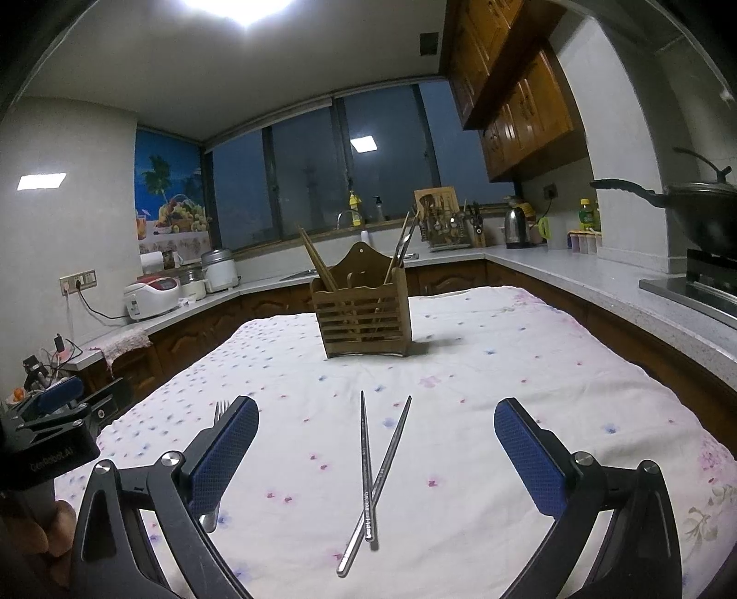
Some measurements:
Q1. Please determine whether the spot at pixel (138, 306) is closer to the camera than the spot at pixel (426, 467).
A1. Nope.

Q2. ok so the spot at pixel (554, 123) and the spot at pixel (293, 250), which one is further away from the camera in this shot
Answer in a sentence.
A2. Of the spot at pixel (554, 123) and the spot at pixel (293, 250), the camera is farther from the spot at pixel (293, 250).

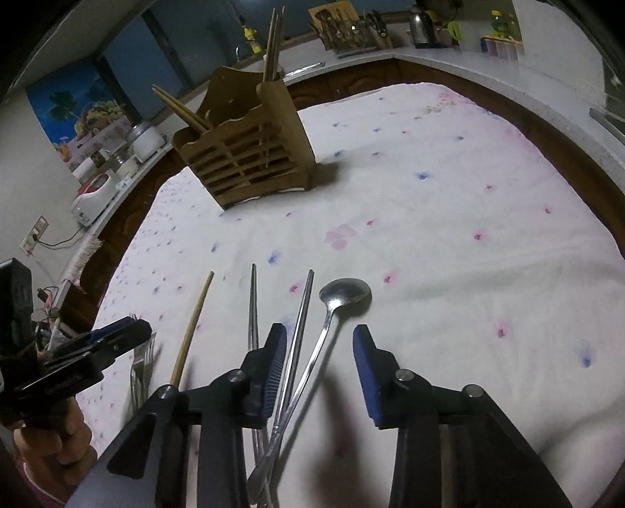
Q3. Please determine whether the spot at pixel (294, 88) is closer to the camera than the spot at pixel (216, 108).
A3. Nope.

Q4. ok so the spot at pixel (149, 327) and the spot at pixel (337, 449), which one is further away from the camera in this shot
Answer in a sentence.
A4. Of the spot at pixel (149, 327) and the spot at pixel (337, 449), the camera is farther from the spot at pixel (149, 327).

